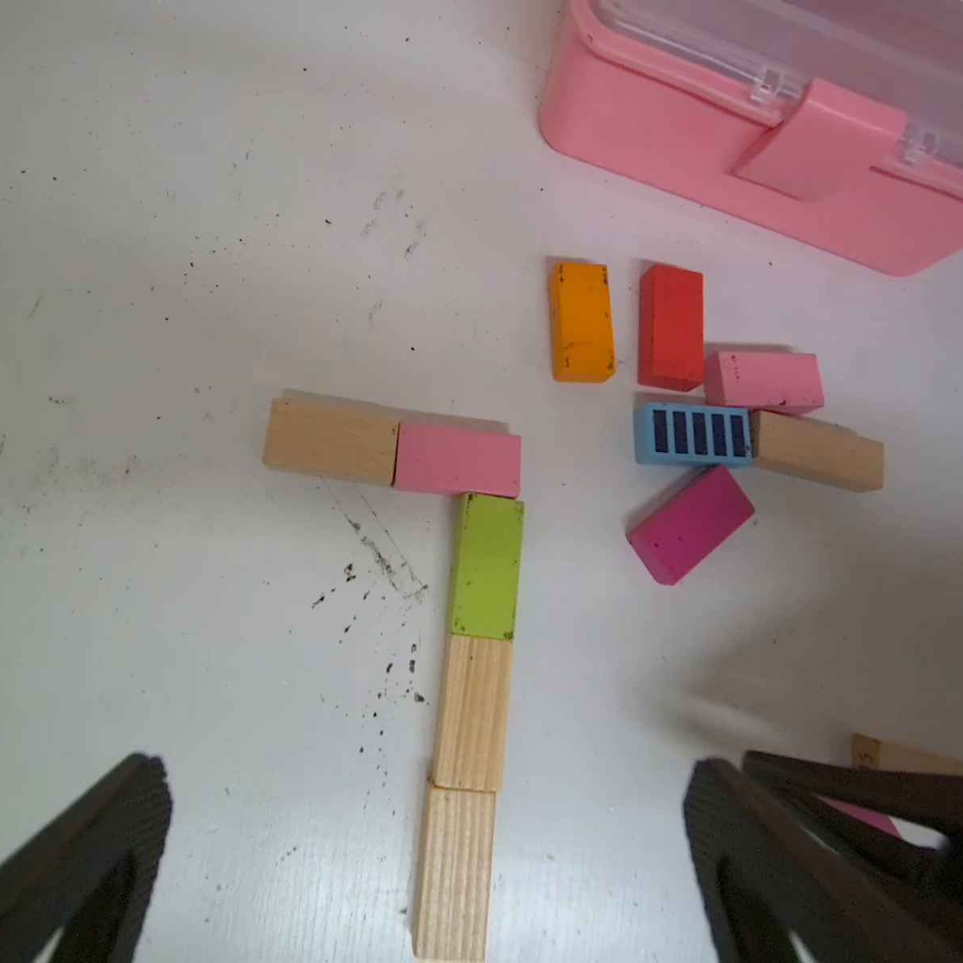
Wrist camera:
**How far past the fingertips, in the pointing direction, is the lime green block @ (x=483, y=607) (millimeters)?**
roughly 128mm

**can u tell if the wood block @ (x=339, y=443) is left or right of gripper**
left

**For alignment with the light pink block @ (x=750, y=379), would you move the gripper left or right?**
right

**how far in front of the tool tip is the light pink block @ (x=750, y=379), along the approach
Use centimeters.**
roughly 21cm

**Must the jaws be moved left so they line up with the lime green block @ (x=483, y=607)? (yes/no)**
no

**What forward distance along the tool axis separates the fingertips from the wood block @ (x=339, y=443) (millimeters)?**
roughly 163mm

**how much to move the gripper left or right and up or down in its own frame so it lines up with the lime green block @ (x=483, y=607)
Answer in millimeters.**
24mm to the right, 68mm down

